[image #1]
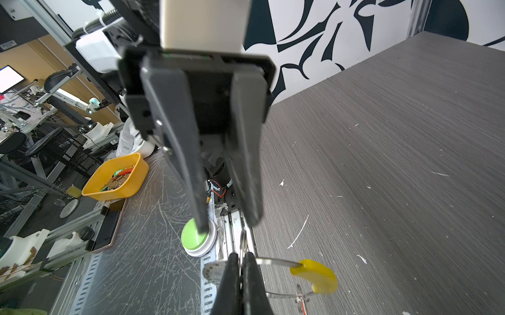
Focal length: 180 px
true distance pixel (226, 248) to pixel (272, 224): 113 mm.
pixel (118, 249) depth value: 488 mm.
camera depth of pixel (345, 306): 282 mm.
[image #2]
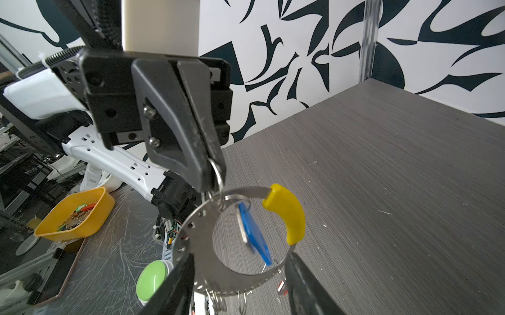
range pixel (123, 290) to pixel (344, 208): 542 mm.
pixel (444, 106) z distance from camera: 517 mm.
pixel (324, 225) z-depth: 387 mm.
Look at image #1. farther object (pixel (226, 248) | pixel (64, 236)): Pixel (64, 236).
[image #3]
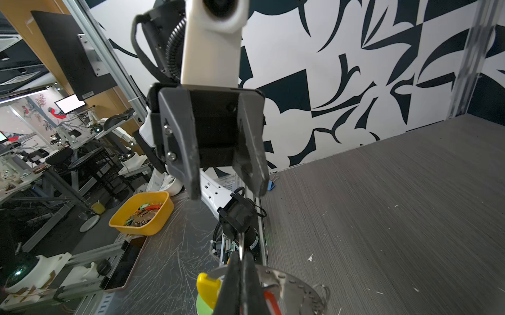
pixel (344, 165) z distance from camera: 613 mm.
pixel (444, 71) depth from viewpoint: 618 mm.
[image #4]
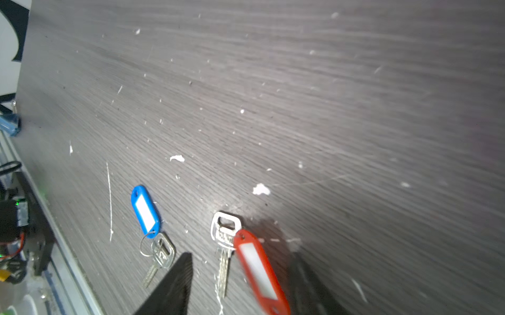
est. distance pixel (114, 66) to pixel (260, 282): 243 mm.
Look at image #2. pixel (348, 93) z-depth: 686 mm.
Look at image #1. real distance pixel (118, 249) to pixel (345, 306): 572 mm.
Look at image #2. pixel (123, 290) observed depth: 401 mm.
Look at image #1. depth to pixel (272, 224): 396 mm.
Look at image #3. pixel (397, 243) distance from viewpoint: 395 mm.
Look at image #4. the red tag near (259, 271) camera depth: 103 mm.
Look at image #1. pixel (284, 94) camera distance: 739 mm.
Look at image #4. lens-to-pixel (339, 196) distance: 94 mm.
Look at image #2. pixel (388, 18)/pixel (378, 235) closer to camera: Pixel (378, 235).
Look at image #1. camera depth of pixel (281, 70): 675 mm.
